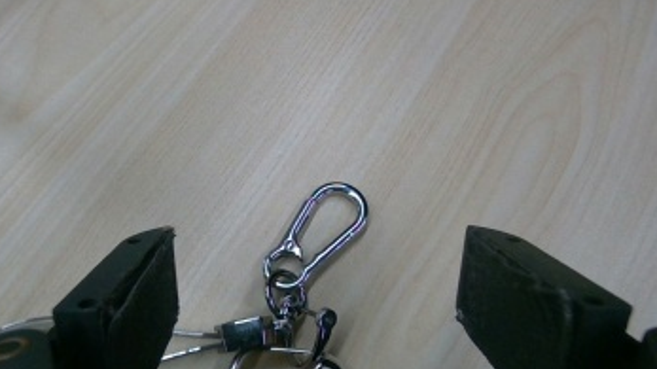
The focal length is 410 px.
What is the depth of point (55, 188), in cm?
15.8
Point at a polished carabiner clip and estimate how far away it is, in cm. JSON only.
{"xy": [286, 250], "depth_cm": 14.3}
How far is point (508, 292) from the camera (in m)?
0.08
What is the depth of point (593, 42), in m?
0.17
